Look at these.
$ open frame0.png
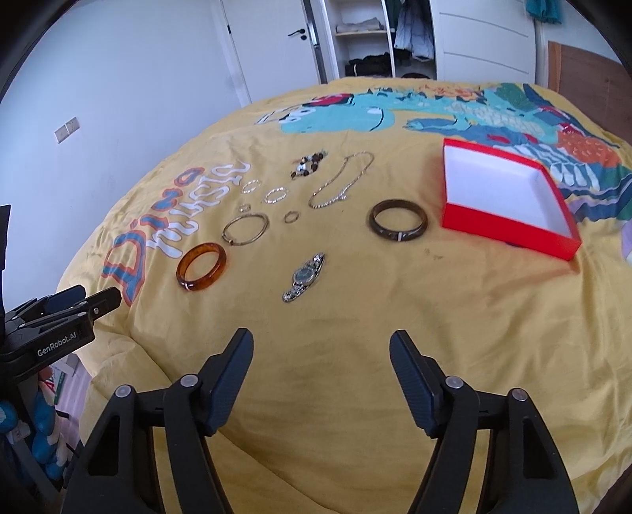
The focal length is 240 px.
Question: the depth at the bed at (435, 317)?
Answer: The camera sees the bed at (435, 317) at a depth of 20.1 centimeters.

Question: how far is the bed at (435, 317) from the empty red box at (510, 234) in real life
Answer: The real-world distance between the empty red box at (510, 234) and the bed at (435, 317) is approximately 14.6 centimeters.

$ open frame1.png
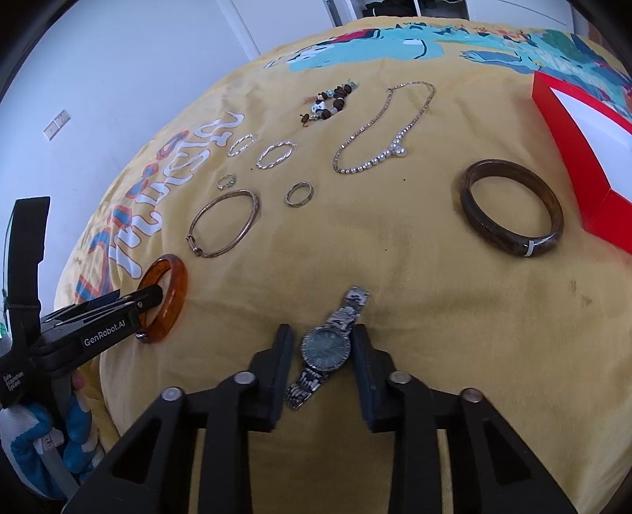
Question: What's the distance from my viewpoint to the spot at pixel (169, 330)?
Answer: The spot at pixel (169, 330) sits 13.9 centimeters from the camera.

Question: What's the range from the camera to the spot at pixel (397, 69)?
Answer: The estimated depth of the spot at pixel (397, 69) from the camera is 23.3 centimeters.

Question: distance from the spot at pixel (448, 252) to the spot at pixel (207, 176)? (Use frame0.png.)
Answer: Measured point to point, the spot at pixel (448, 252) and the spot at pixel (207, 176) are 50.3 centimeters apart.

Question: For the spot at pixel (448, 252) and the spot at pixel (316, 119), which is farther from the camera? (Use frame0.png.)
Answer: Of the spot at pixel (448, 252) and the spot at pixel (316, 119), the camera is farther from the spot at pixel (316, 119).

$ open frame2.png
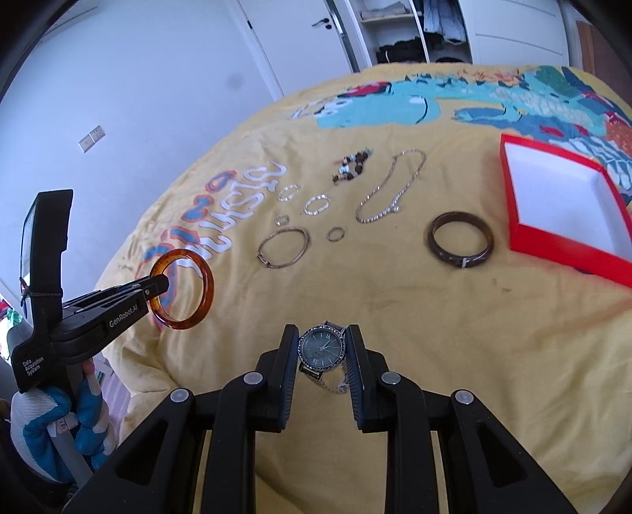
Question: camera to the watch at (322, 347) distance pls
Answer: The watch at (322, 347) sits 10.4 centimeters from the camera.

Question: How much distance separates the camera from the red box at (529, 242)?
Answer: Along the camera's viewing axis, the red box at (529, 242) is 16.8 centimeters out.

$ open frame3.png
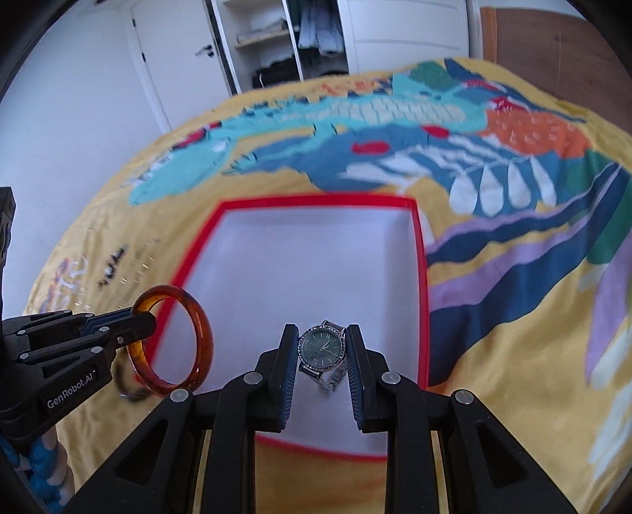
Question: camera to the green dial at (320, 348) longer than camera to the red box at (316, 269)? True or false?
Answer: false

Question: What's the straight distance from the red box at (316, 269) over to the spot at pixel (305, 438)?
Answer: Between the red box at (316, 269) and the spot at pixel (305, 438), the distance is 14.2 centimeters.

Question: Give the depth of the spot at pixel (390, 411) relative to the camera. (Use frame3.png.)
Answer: Seen from the camera, the spot at pixel (390, 411) lies at a depth of 6.5 centimeters.

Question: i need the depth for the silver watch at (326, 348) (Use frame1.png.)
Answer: The silver watch at (326, 348) lies at roughly 10.5 centimeters from the camera.

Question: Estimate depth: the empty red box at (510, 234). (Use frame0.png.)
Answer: The depth at the empty red box at (510, 234) is 22.0 centimeters.

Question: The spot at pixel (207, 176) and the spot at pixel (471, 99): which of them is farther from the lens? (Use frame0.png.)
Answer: Between the spot at pixel (207, 176) and the spot at pixel (471, 99), the object deeper in the scene is the spot at pixel (471, 99).

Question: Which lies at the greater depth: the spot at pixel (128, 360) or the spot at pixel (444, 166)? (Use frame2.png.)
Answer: Comparing how far the spot at pixel (128, 360) and the spot at pixel (444, 166) are from the camera, the farther is the spot at pixel (444, 166).

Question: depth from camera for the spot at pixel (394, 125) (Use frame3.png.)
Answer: The distance from the camera to the spot at pixel (394, 125) is 38.2 centimeters.

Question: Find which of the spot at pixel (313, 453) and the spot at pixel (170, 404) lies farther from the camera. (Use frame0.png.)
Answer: Checking the spot at pixel (313, 453) against the spot at pixel (170, 404), the farther from the camera turns out to be the spot at pixel (313, 453).

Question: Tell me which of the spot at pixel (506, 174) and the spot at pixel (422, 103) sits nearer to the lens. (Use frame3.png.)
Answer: Looking at the spot at pixel (506, 174) and the spot at pixel (422, 103), what sits nearer the lens is the spot at pixel (506, 174).

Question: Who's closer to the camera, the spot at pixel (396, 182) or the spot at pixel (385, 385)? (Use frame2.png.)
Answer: Looking at the spot at pixel (396, 182) and the spot at pixel (385, 385), the camera sits closer to the spot at pixel (385, 385).

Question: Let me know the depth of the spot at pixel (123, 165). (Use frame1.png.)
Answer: The z-distance from the camera to the spot at pixel (123, 165) is 97.4 centimeters.

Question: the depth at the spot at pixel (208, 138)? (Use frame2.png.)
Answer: Relative to the camera, the spot at pixel (208, 138) sits at a depth of 151.9 centimeters.

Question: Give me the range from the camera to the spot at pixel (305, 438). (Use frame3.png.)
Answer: Looking through the camera, the spot at pixel (305, 438) is about 13.7 centimeters away.

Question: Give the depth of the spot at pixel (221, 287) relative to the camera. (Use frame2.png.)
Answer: Relative to the camera, the spot at pixel (221, 287) sits at a depth of 28.6 centimeters.

